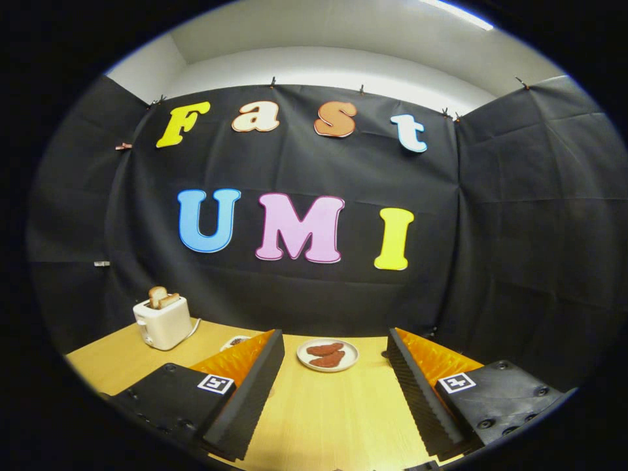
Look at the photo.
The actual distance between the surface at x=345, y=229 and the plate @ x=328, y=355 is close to 535 millimetres.
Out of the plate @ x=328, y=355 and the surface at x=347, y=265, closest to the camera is the plate @ x=328, y=355.
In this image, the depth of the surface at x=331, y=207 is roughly 840 millimetres.
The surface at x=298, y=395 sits 375 millimetres from the camera.
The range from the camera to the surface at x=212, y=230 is 835 millimetres.
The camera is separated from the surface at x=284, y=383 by 421 millimetres.
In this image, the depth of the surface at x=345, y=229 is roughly 841 millimetres.
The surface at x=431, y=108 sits 856 millimetres from the camera.
